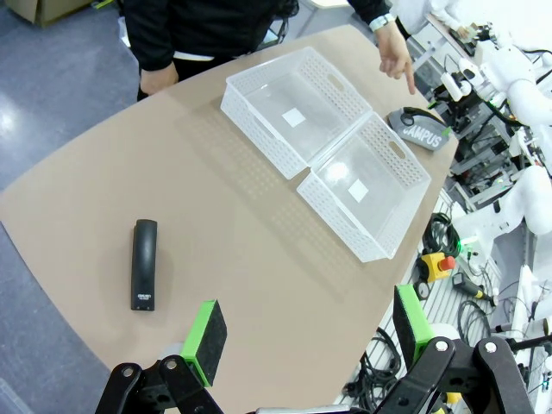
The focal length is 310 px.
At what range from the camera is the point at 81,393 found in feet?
3.074

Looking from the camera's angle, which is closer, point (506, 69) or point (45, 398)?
point (506, 69)

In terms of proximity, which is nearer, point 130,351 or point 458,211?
point 130,351

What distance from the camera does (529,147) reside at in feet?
5.460

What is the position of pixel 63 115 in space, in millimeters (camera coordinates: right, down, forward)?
(-1126, -510, 1327)

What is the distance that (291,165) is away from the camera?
54.2cm

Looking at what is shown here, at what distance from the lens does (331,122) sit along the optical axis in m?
0.698

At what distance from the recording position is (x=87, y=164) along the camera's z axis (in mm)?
417

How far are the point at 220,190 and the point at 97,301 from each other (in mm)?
259

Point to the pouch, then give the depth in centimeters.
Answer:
[419, 130], 79.9 centimeters

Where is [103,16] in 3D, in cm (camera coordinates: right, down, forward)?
(-121.3, -136.1, 164.0)

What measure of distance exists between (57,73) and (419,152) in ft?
6.187

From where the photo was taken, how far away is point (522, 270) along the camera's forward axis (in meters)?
1.019

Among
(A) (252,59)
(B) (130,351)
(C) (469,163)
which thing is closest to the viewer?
(B) (130,351)

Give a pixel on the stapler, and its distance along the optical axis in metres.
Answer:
[145,265], 0.360 metres

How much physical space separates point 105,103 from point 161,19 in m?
1.225

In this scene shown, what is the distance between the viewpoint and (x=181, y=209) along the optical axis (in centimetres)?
46.4

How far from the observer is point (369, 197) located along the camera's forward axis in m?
0.658

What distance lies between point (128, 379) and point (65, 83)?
1906 mm
